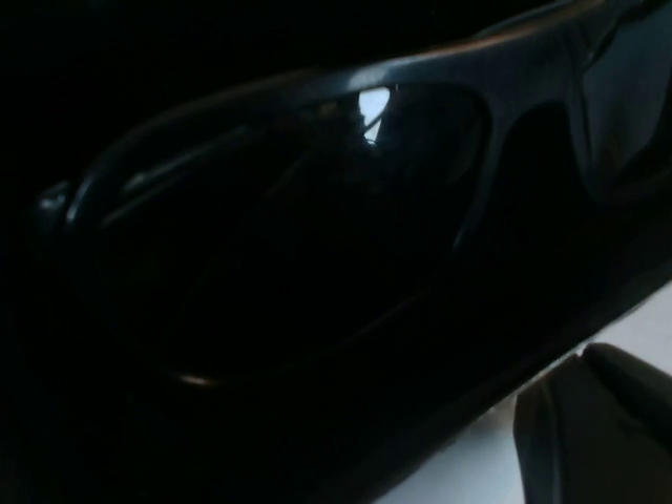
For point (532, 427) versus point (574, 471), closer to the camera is point (574, 471).
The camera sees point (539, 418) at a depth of 10 centimetres.
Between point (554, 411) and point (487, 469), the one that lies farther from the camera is point (487, 469).
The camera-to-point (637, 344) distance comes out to 15 centimetres.
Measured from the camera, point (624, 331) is 15 centimetres away.
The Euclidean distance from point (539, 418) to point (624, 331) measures 6 centimetres.
